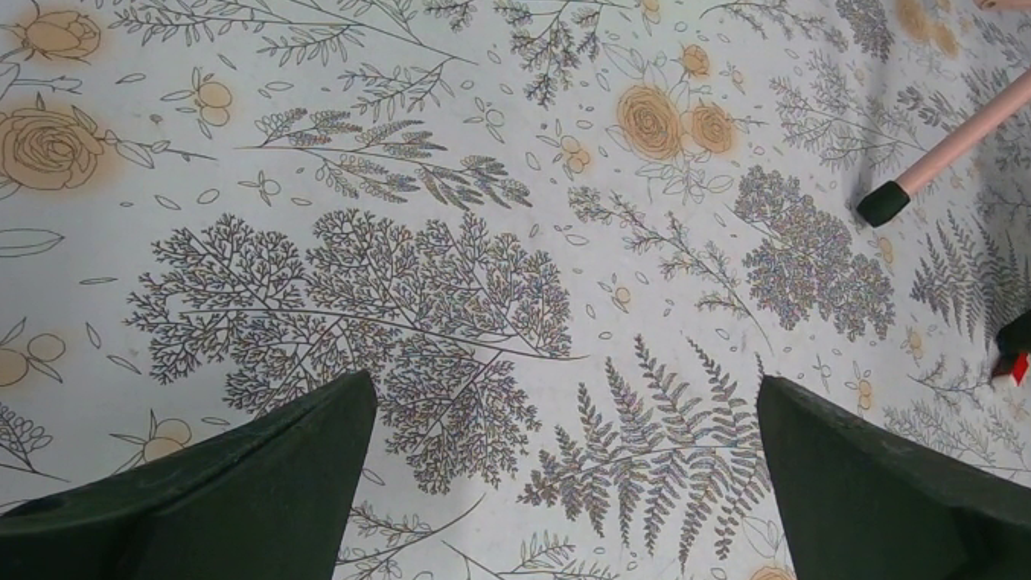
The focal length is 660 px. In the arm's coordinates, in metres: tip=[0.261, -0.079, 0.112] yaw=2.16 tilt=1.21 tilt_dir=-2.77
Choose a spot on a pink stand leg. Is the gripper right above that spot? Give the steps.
Pink stand leg: pixel (885, 201)
Spot straight below the gripper: (423, 430)
Gap right in the picture ~ 0.257 m
Gap up in the picture ~ 0.141 m
Picture right, in the arm's axes = (cos(yaw), sin(yaw)) = (cos(2.16), sin(2.16)) = (-0.556, 0.831)
Picture up, in the arm's axes = (-sin(yaw), cos(yaw)) = (-0.831, -0.556)
Move = gap right * picture right + gap up * picture up = 0.257 * (-0.556, 0.831) + 0.141 * (-0.831, -0.556) = (-0.260, 0.135) m
Goal = tip + move = (0.261, -0.079) + (-0.260, 0.135) = (0.001, 0.056) m
Distance to move = sqrt((-0.260)**2 + 0.135**2) = 0.293 m
Lined up (within 0.02 m)? 0.293 >= 0.02, so no
